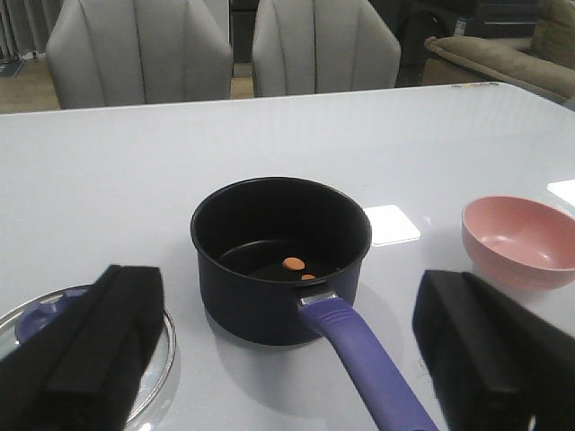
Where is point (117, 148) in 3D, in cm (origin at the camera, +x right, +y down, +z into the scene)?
(-27.5, -7.6, 71.2)

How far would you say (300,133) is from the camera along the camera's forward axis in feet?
2.642

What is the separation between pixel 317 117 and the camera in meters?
0.876

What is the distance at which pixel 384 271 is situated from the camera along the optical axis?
19.38 inches

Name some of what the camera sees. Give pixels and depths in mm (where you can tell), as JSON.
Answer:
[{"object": "handle", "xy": [368, 368], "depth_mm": 272}, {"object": "glass lid", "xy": [36, 310]}]

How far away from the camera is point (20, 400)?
0.213 ft

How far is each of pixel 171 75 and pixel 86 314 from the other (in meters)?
1.319

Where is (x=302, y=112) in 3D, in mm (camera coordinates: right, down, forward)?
(28, -168, 890)

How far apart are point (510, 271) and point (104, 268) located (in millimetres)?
420

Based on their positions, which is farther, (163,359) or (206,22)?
(206,22)

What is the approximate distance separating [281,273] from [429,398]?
0.187 meters

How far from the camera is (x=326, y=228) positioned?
0.483 meters

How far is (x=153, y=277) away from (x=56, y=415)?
0.034 m

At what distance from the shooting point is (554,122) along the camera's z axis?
918 millimetres

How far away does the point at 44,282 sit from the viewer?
0.457 metres

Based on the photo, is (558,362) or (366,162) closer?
(558,362)

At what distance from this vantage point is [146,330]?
3.68 inches

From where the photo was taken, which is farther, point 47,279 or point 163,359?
point 47,279
